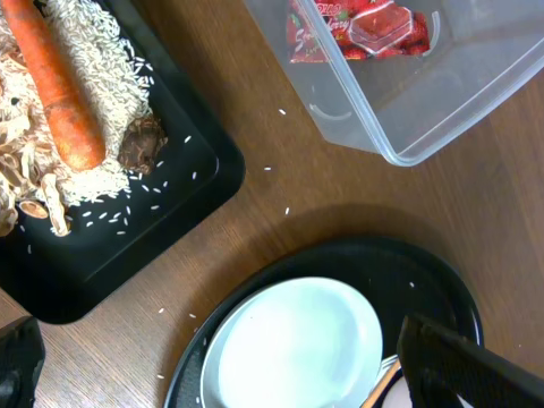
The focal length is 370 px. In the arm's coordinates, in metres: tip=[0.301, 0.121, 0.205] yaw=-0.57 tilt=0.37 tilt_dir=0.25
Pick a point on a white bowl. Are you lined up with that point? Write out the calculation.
White bowl: at (295, 355)
Where the gripper would land: (155, 199)
Error right in the picture ≈ 0.133 m
Error up in the picture ≈ -0.161 m
Picture right, in the arm's axes = (cos(yaw), sin(yaw)) = (cos(-0.57), sin(-0.57)) = (0.842, -0.540)
Picture up, in the arm's axes = (-sin(yaw), cos(yaw)) = (0.540, 0.842)
Move = error right × picture right + error up × picture up = 0.133 × (0.842, -0.540) + (-0.161) × (0.540, 0.842) = (0.025, -0.207) m
Goal = tip + move = (0.301, 0.121) + (0.025, -0.207) = (0.326, -0.086) m
Distance to move = √(0.025² + (-0.207)²) = 0.209 m
Lined up (within 0.02 m)? 0.209 ≥ 0.02, so no
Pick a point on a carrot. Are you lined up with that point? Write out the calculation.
Carrot: at (73, 125)
Where the gripper would land: (155, 199)
Error right in the picture ≈ -0.054 m
Error up in the picture ≈ 0.057 m
Picture right, in the arm's axes = (cos(yaw), sin(yaw)) = (cos(-0.57), sin(-0.57)) = (0.842, -0.540)
Picture up, in the arm's axes = (-sin(yaw), cos(yaw)) = (0.540, 0.842)
Move = error right × picture right + error up × picture up = -0.054 × (0.842, -0.540) + 0.057 × (0.540, 0.842) = (-0.015, 0.077) m
Goal = tip + move = (0.301, 0.121) + (-0.015, 0.077) = (0.286, 0.198) m
Distance to move = √((-0.015)² + 0.077²) = 0.078 m
Lined up (within 0.02 m)? 0.078 ≥ 0.02, so no
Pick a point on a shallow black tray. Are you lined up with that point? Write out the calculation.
Shallow black tray: at (58, 281)
Where the gripper would land: (155, 199)
Error right in the picture ≈ -0.078 m
Error up in the picture ≈ -0.064 m
Picture right, in the arm's axes = (cos(yaw), sin(yaw)) = (cos(-0.57), sin(-0.57)) = (0.842, -0.540)
Picture up, in the arm's axes = (-sin(yaw), cos(yaw)) = (0.540, 0.842)
Move = error right × picture right + error up × picture up = -0.078 × (0.842, -0.540) + (-0.064) × (0.540, 0.842) = (-0.100, -0.012) m
Goal = tip + move = (0.301, 0.121) + (-0.100, -0.012) = (0.201, 0.109) m
Distance to move = √((-0.100)² + (-0.012)²) = 0.101 m
Lined up (within 0.02 m)? 0.101 ≥ 0.02, so no
